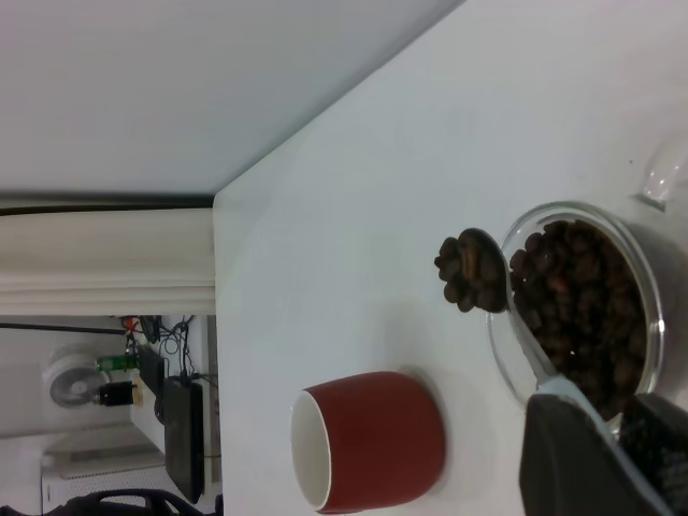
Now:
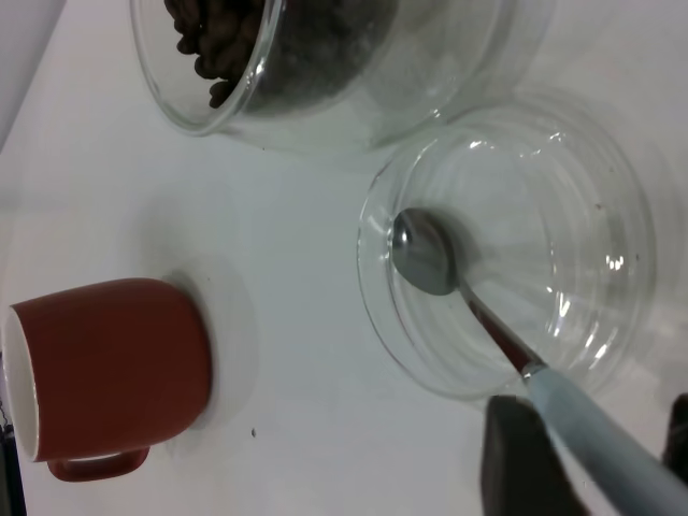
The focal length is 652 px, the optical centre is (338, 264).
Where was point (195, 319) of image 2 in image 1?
[436, 419]
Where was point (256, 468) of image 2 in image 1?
out of view
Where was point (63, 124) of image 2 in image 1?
[316, 194]
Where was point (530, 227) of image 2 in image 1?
out of view
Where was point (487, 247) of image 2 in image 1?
out of view
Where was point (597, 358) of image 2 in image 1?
out of view
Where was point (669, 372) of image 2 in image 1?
out of view
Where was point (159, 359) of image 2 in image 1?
[411, 452]
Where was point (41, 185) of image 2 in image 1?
[282, 227]
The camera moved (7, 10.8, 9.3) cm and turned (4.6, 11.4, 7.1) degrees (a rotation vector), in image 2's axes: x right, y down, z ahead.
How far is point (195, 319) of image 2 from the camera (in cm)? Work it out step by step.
Same point in image 1: (436, 419)
Lens distortion: small
With the camera's turn undone = (436, 419) rotated by (-4.6, -11.4, -7.1) degrees = (328, 468)
Disparity in y = 468 - 319 = 149 px
Pixels from centre = 468 - 264 = 204 px
Depth = (focal length * move down - pixels from centre * move ahead) / disparity = (652 * 10.8 - 204 * 9.3) / 149 = (7041.6 - 1897.2) / 149 = 5144.4 / 149 = 34.5 cm
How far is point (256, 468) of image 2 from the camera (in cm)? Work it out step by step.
Same point in image 1: out of view, so can't triangulate
Depth ~ 32.5 cm
